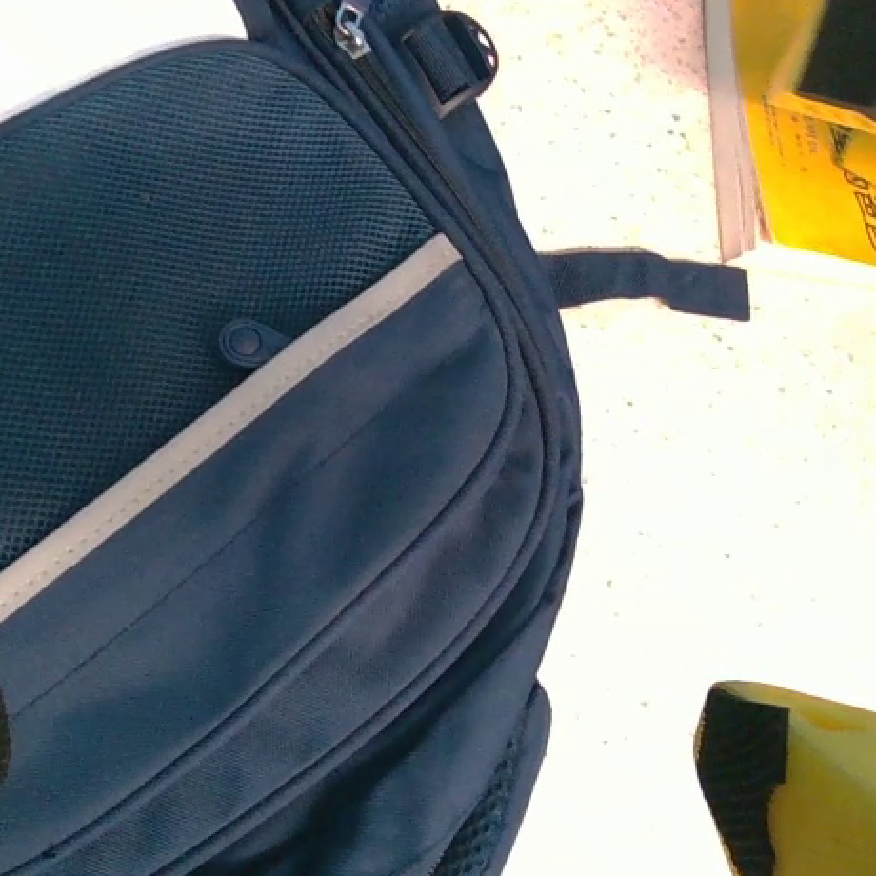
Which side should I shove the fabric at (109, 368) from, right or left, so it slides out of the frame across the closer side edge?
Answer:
Right.
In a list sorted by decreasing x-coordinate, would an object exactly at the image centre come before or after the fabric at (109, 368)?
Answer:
Before.
